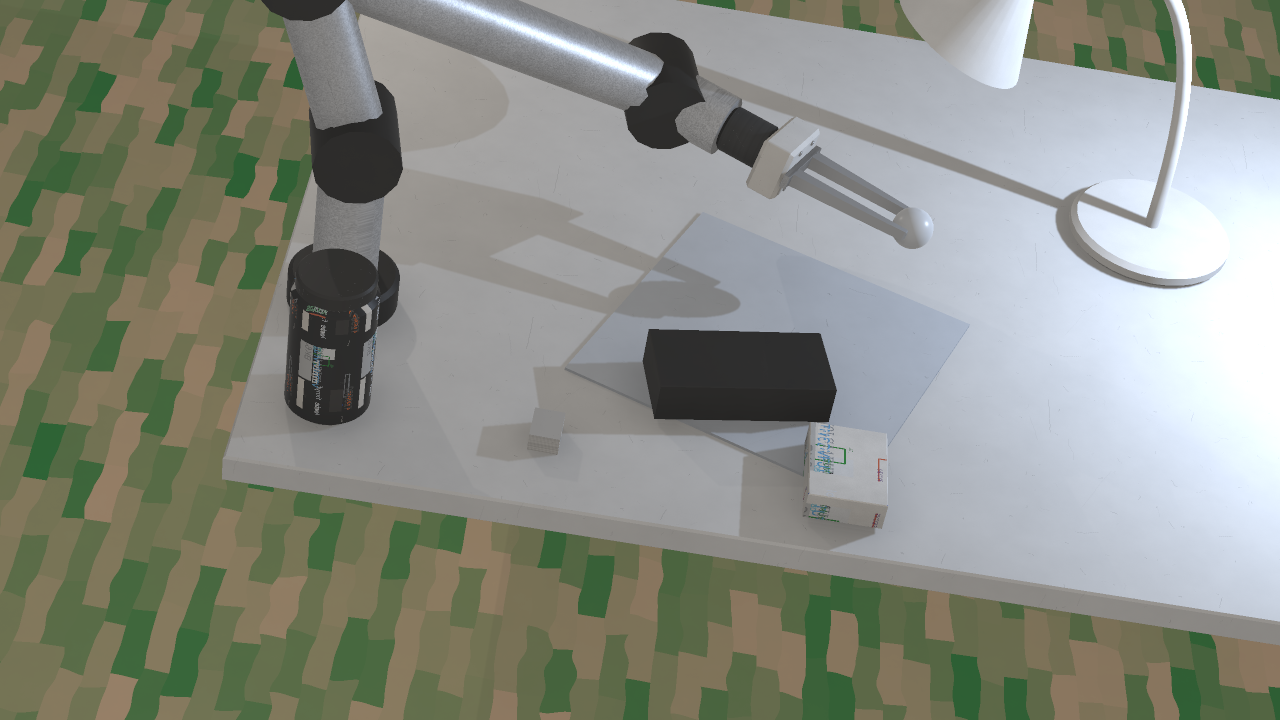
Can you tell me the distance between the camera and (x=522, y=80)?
2446 millimetres

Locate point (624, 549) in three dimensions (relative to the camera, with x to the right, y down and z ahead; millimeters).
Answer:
(-18, 223, 2845)

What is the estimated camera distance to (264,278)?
3.127 m

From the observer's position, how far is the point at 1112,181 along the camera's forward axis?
242.9cm

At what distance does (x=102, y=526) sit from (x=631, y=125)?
3.005ft

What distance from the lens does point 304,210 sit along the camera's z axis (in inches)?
87.94

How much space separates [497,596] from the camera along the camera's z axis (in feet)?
9.049

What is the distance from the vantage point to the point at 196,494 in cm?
281.2

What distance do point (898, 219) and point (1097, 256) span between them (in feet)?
0.907

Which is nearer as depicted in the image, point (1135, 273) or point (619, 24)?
point (1135, 273)

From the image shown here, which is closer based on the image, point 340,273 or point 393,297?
point 340,273

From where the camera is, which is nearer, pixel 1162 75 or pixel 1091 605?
pixel 1091 605

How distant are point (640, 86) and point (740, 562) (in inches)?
33.62

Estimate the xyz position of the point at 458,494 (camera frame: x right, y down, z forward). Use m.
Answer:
(-0.149, 0.110, 1.980)

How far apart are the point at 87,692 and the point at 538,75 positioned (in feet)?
2.983

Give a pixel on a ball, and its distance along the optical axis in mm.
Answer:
[914,227], 2158 mm

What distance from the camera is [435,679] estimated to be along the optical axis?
2.650 m

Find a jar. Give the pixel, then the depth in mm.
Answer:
(332, 336), 1948 mm

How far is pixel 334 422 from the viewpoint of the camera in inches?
79.11
